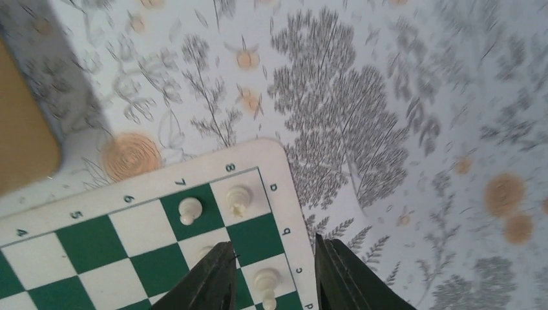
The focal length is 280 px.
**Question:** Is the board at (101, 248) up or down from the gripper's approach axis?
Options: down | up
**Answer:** down

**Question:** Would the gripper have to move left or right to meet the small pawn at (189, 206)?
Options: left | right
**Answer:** left

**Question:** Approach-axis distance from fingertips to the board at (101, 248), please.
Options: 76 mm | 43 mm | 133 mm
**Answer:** 76 mm

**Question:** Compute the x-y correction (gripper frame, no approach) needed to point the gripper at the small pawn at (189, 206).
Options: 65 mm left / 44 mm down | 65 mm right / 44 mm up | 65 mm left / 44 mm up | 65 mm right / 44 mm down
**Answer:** 65 mm left / 44 mm down

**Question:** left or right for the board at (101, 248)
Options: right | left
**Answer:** left

